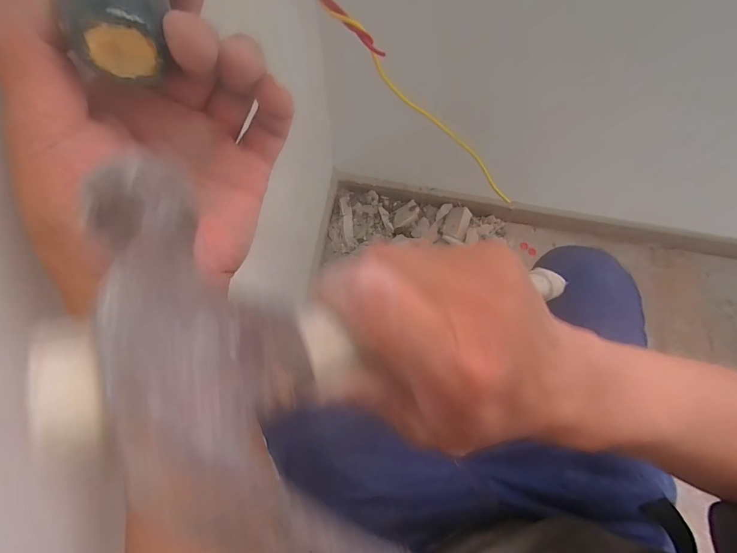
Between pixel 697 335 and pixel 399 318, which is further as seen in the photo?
pixel 697 335

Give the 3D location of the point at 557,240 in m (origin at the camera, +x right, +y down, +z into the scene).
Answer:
(0.476, -0.091, 0.888)

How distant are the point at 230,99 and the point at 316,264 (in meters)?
0.649

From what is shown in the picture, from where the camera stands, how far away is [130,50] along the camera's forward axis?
0.117m

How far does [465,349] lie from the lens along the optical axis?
11.3cm

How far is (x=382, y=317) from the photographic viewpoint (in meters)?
0.110

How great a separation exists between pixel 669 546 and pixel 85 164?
0.558 m

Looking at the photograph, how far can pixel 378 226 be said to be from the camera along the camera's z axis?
848mm

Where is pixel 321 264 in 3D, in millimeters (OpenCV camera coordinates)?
(-109, -29, 813)

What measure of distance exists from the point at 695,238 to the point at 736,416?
855mm

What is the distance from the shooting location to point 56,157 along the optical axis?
115 mm

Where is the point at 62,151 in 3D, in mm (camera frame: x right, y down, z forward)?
(-101, -41, 116)

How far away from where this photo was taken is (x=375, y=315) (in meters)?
0.110

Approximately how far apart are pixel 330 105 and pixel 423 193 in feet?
0.983

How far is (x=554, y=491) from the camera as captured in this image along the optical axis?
0.380 m

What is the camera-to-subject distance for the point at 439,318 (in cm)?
11.6

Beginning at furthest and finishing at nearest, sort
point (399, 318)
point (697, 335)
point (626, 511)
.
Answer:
point (697, 335) > point (626, 511) > point (399, 318)

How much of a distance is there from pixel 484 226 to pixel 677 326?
1.547 feet

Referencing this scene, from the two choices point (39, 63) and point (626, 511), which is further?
point (626, 511)

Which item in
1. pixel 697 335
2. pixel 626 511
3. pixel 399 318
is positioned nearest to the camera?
pixel 399 318

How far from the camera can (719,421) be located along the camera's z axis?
0.180 metres

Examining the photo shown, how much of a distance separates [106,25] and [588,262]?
0.471 meters

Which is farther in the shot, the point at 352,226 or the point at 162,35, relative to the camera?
the point at 352,226
